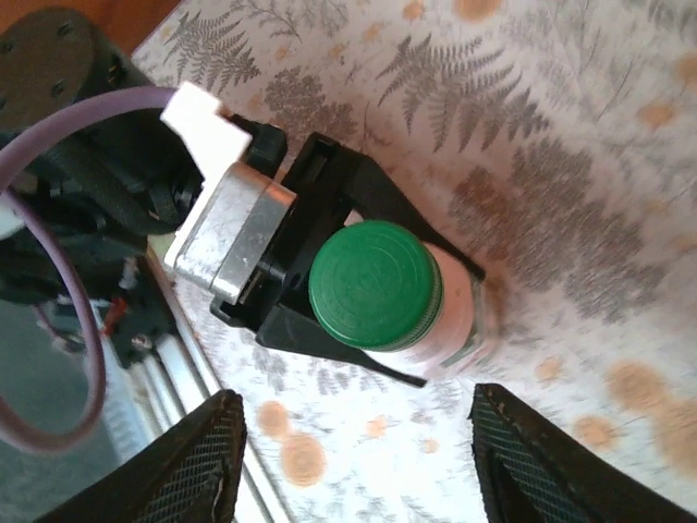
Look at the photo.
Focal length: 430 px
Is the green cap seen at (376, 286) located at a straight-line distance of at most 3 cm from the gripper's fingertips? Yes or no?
No.
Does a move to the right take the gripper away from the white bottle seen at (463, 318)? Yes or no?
No.
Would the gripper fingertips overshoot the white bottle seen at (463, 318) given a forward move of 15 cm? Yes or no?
Yes.
